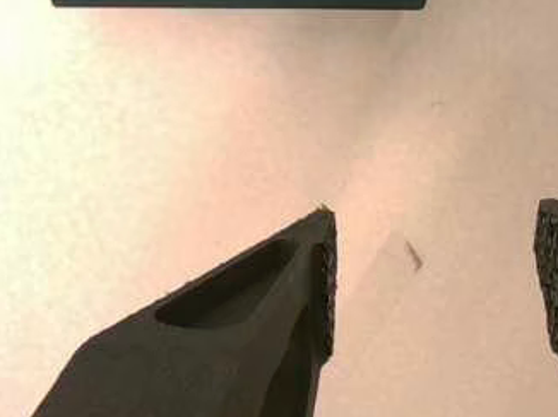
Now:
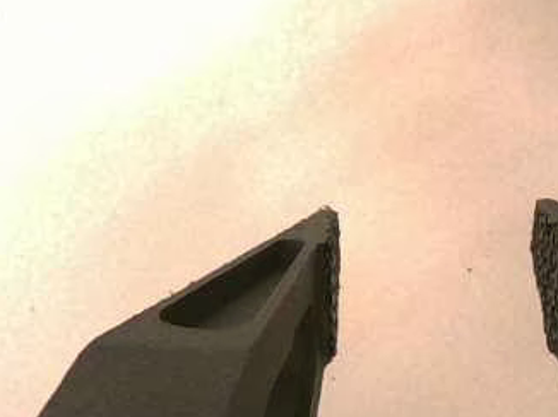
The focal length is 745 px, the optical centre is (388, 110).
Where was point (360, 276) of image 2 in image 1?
hidden
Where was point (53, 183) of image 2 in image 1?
out of view
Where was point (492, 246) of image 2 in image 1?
hidden
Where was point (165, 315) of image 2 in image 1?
on the gripper
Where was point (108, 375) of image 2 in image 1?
on the gripper
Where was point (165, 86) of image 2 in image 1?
out of view
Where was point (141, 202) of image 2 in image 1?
out of view
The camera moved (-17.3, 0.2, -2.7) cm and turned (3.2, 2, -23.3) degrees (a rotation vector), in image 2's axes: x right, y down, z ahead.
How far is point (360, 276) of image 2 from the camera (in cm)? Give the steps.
In image 1: hidden, so can't triangulate
Depth ≈ 36.0 cm
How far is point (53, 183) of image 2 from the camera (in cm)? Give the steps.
In image 1: out of view, so can't triangulate
Depth ≈ 36.9 cm
